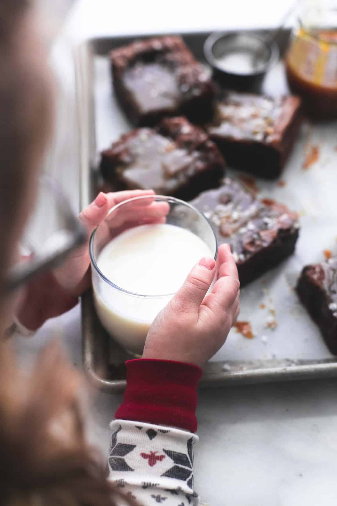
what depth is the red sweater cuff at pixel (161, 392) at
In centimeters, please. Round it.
roughly 45 centimeters
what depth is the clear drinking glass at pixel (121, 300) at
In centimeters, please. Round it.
roughly 47 centimeters
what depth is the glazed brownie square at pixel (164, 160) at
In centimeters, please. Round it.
roughly 59 centimeters
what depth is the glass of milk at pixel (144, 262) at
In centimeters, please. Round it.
roughly 49 centimeters
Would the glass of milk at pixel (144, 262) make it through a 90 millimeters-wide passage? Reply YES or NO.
YES
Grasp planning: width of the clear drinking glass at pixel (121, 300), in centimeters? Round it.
roughly 6 centimeters
